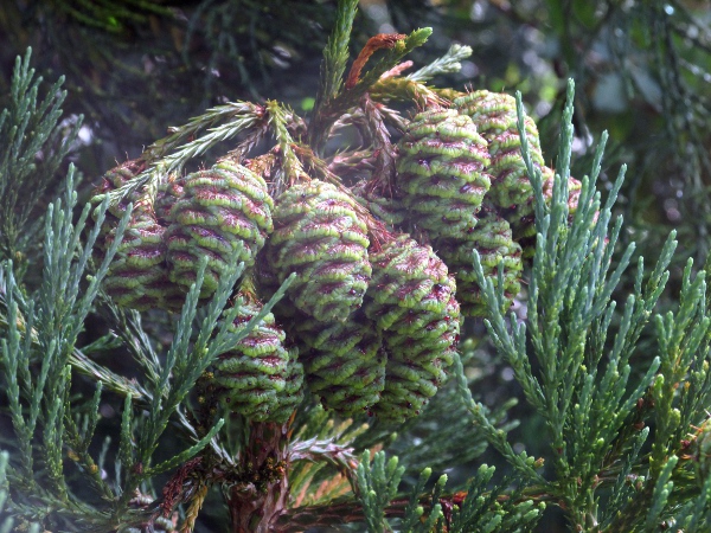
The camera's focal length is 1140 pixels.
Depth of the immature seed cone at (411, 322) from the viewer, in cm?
I'd estimate 34.5 centimeters.
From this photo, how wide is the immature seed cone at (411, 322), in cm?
2.7 centimeters
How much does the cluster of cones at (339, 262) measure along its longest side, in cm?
Estimated 14.3 centimeters.
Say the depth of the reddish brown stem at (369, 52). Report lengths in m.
The reddish brown stem at (369, 52) sits about 0.377 meters away.
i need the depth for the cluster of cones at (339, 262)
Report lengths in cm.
33.8 centimeters or so.
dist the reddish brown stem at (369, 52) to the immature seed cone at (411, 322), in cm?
Looks like 9.5 centimeters.
